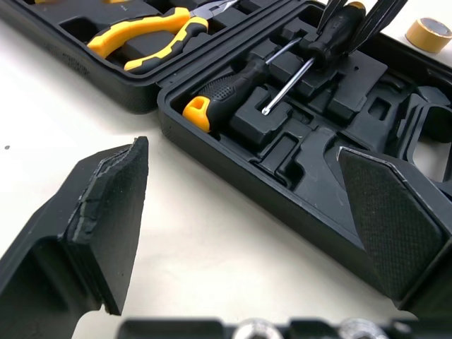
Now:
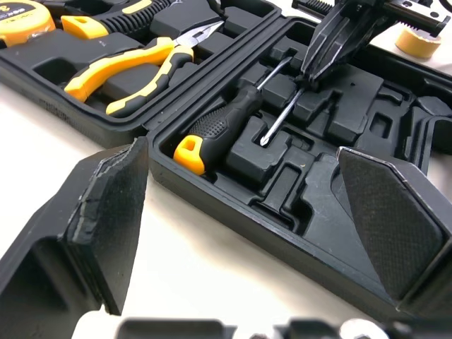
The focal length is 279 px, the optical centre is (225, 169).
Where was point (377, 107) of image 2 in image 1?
[378, 92]
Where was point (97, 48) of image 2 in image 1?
[119, 11]
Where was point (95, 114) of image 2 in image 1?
[114, 69]
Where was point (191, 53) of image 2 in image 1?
[206, 24]
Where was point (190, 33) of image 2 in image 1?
[206, 6]
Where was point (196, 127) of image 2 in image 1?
[205, 90]
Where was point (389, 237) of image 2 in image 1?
on the gripper
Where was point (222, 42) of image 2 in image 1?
[236, 17]
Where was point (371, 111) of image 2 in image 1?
[372, 95]
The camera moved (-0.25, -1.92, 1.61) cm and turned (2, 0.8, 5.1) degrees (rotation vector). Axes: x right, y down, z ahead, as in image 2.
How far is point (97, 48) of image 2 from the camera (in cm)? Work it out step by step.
Match in image 1: (119, 11)
Lens distortion: small
Corrected for the turn = (119, 11) rotated by (-2, -0.8, -5.1) degrees = (103, 33)
Parallax in y = 33 - 48 = -15 px
Pixels from centre = 33 - 169 = -136 px
Depth = (focal length × move down - pixels from centre × move ahead) / parallax = (279 × (-1.92) - (-136) × 1.61) / (-15) = (-535.68 - (-218.96)) / (-15) = -316.72 / (-15) = 21.1 cm
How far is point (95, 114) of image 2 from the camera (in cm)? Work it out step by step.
Match in image 1: (114, 69)
Lens distortion: small
Corrected for the turn = (114, 69) rotated by (-2, -0.8, -5.1) degrees = (103, 90)
Parallax in y = 90 - 114 = -24 px
Pixels from centre = 90 - 169 = -79 px
Depth = (focal length × move down - pixels from centre × move ahead) / parallax = (279 × (-1.92) - (-79) × 1.61) / (-24) = (-535.68 - (-127.19)) / (-24) = -408.49 / (-24) = 17.0 cm
